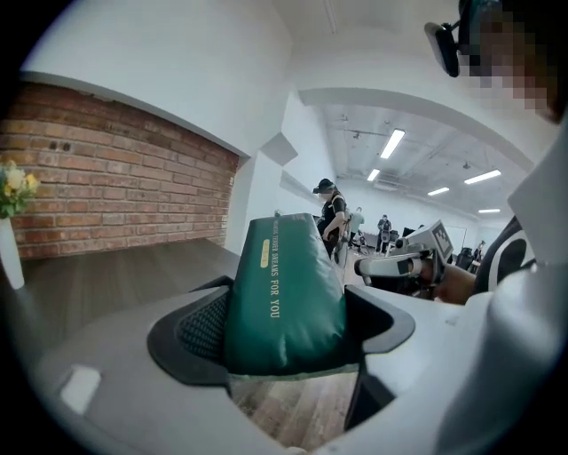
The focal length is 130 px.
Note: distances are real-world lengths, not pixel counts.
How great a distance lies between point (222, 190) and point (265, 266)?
3.160ft

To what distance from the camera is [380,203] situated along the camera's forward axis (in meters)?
4.332

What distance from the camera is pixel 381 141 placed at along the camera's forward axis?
2411mm

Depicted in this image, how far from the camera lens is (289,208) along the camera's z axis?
82.74 inches

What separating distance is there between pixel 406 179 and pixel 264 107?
5.493 meters

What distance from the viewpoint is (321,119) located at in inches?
83.06

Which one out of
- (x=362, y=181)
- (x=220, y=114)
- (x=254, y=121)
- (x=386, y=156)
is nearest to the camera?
(x=220, y=114)

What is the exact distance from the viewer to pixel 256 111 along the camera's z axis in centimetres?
77.5

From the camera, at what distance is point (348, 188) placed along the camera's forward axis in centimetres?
472.0

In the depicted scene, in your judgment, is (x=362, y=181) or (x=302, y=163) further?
(x=362, y=181)

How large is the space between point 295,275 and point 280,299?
1.9 cm

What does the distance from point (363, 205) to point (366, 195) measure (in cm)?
38.7

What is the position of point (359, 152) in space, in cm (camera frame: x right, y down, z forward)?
(208.8, -206.2, 321.2)

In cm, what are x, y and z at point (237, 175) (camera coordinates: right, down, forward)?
(-36.9, -38.4, 95.8)

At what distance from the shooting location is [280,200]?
1.778m

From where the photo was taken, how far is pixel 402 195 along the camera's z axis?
156.83 inches

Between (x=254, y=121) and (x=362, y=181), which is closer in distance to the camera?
(x=254, y=121)

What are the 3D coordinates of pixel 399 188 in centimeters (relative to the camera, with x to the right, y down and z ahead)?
(423.8, -136.7, 399.3)

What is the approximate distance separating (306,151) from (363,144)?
206.6 centimetres

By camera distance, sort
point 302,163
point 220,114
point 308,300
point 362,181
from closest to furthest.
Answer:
point 308,300 < point 220,114 < point 302,163 < point 362,181

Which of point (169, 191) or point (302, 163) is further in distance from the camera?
point (302, 163)

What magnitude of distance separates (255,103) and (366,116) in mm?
2279

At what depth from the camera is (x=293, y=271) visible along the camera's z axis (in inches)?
3.56
